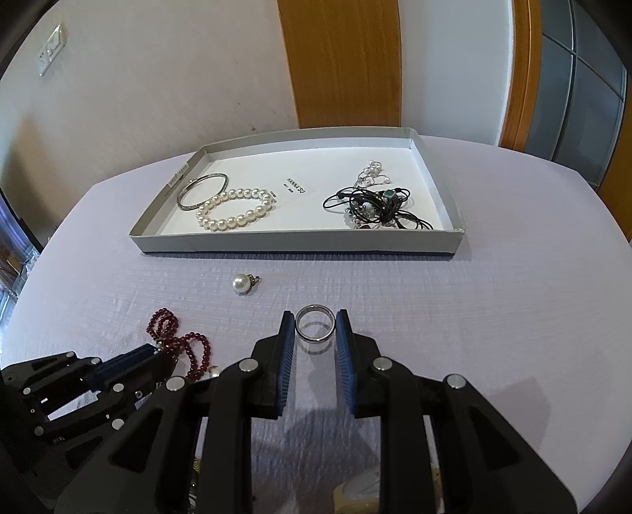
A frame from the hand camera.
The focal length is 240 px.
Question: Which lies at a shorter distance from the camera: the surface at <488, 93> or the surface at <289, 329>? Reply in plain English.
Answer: The surface at <289, 329> is closest.

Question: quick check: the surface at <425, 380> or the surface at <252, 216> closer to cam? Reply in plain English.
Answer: The surface at <425, 380> is the nearer one.

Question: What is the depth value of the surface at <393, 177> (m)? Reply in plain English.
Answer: Estimated at 0.242 m.

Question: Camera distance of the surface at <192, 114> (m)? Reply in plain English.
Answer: It's about 0.351 m away.

